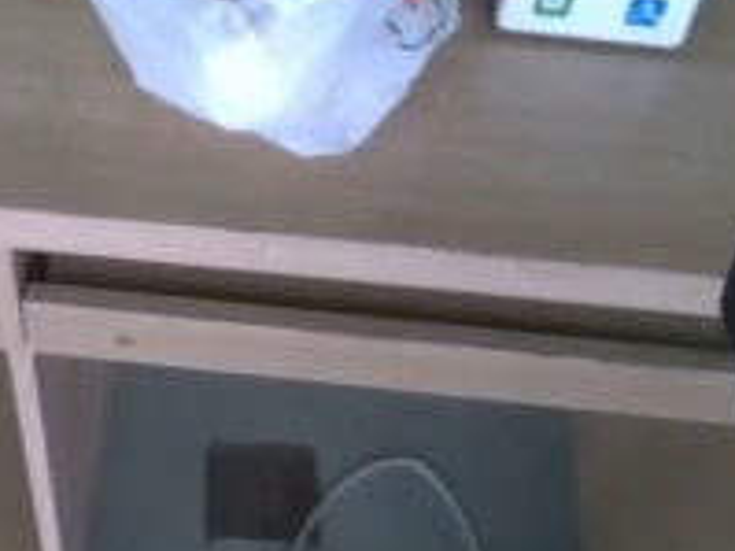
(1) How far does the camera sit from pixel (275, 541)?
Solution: 1167 mm
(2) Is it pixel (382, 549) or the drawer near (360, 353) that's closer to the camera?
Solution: the drawer near (360, 353)
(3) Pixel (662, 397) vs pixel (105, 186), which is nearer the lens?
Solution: pixel (105, 186)
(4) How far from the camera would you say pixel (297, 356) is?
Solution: 635 mm
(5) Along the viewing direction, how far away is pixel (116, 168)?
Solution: 538 mm
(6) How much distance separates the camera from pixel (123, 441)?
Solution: 1200 mm
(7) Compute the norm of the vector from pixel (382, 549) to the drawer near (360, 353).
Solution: 596 mm
